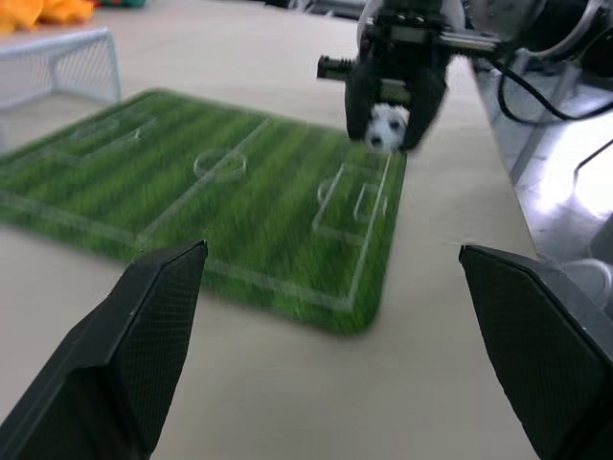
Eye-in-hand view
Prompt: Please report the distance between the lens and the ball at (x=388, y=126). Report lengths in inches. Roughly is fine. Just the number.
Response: 8

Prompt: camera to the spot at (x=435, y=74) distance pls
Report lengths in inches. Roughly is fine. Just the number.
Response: 8

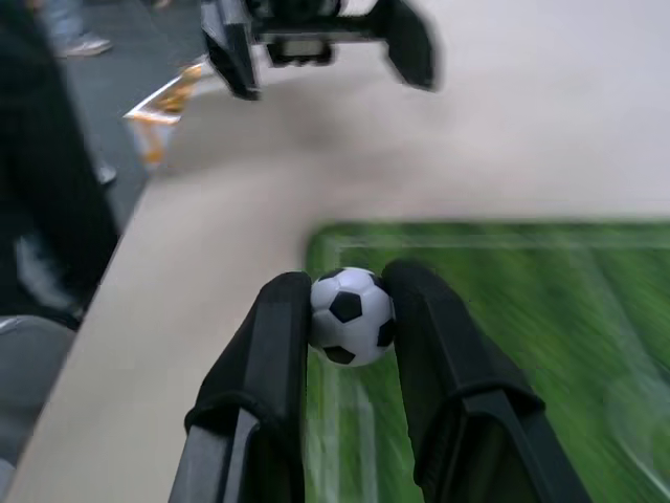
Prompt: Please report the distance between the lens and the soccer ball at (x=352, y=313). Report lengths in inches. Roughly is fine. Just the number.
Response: 3

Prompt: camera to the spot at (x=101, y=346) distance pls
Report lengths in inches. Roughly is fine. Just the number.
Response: 6

